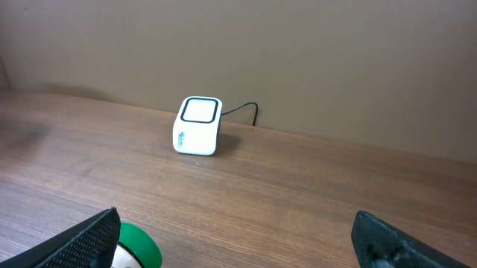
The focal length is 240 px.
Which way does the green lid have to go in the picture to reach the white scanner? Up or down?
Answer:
Up.
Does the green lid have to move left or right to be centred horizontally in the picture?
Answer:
Right.
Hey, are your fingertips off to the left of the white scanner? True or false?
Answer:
False.
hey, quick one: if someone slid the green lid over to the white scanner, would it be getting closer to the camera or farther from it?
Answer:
Farther.
